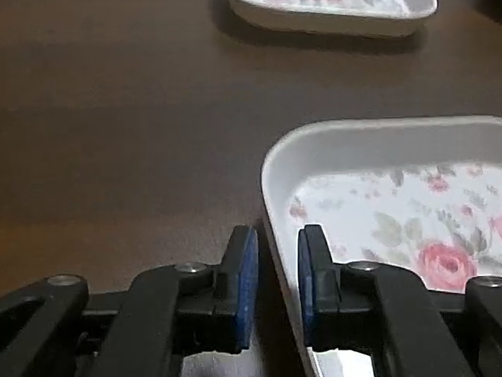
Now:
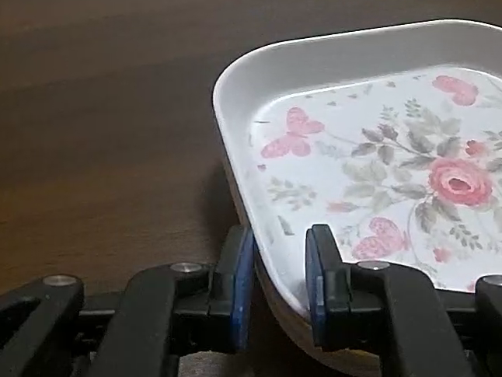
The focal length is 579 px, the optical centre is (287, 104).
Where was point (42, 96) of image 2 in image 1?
[28, 125]
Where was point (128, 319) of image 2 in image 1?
on the gripper
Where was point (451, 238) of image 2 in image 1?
hidden
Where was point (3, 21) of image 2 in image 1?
out of view
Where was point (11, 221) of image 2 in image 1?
out of view
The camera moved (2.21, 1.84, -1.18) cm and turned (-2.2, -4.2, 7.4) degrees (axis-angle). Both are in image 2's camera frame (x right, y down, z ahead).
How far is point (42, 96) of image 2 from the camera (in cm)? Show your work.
In image 1: (28, 125)
Lens distortion: too large to triangulate
Depth ~ 27.3 cm
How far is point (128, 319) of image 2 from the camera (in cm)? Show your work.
In image 1: it moves with the camera, so can't triangulate
Depth ~ 8.2 cm
